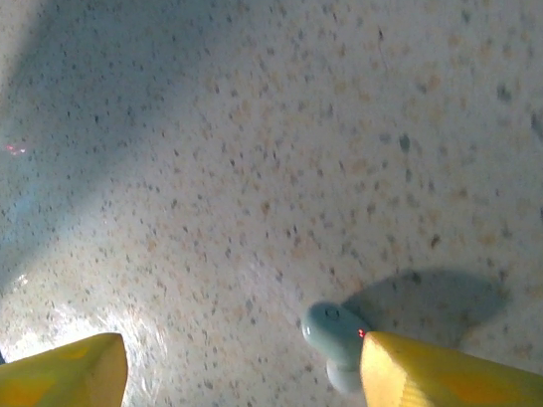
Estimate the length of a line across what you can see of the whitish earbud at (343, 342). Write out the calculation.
True size ~ 1.7 cm
Edge pixels: (323, 354), (368, 328)
Size in the image = sqrt((368 - 323)**2 + (354 - 328)**2) = 52 px
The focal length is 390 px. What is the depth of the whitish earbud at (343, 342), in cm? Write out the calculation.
Depth = focal length * true size / size in the image = 390 * 1.7 / 52 = 12.8 cm
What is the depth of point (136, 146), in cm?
18.6
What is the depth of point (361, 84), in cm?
12.1
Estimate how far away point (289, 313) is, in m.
0.14
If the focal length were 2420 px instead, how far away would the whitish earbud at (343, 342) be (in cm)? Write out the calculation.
Depth = focal length * true size / size in the image = 2420 * 1.7 / 52 = 79.1 cm
